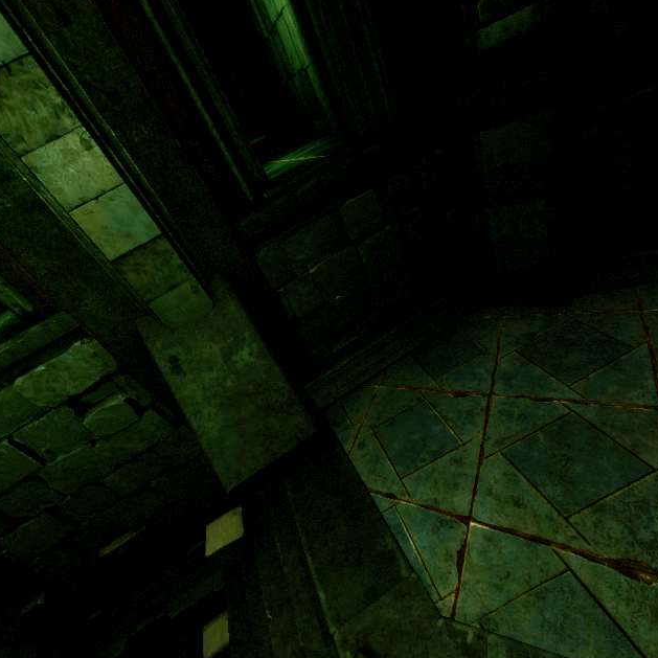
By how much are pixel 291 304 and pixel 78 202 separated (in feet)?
6.58

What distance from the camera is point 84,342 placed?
3.09 m

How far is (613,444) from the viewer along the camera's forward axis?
2.48m

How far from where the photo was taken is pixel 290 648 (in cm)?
273

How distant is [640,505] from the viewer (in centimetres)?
215

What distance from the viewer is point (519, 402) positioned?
305 cm

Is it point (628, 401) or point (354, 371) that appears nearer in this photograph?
point (628, 401)

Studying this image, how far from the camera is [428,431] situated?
10.5ft

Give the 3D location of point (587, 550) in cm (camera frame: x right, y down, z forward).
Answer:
(162, 140, 209)

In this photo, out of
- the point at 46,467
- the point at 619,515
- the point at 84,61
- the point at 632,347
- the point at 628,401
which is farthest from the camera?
the point at 46,467

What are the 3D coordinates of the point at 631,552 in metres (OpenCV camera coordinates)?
(1.82, 1.35, 2.00)

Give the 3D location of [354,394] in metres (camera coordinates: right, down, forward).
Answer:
(0.30, 0.79, 3.98)

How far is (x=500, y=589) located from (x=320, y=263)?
3.08 meters

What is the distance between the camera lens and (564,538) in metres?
2.18

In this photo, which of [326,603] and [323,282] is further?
[323,282]

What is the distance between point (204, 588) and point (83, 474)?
2231 mm

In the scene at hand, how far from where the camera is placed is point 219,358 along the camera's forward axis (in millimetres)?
3046

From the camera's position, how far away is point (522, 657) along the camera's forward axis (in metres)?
1.85

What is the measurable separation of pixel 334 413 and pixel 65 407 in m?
2.72

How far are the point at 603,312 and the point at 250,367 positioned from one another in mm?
3587

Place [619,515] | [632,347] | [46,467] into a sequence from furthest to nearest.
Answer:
[46,467] → [632,347] → [619,515]

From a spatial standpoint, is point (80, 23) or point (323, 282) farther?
point (323, 282)

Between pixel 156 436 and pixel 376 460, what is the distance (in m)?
2.38
